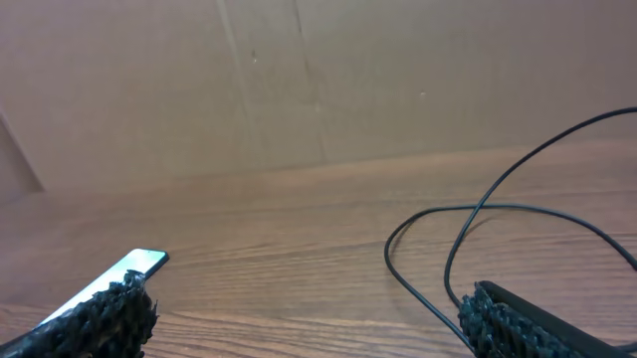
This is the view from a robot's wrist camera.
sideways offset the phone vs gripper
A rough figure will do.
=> left by 24 centimeters
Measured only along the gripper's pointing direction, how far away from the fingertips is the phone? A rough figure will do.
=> approx. 29 centimeters
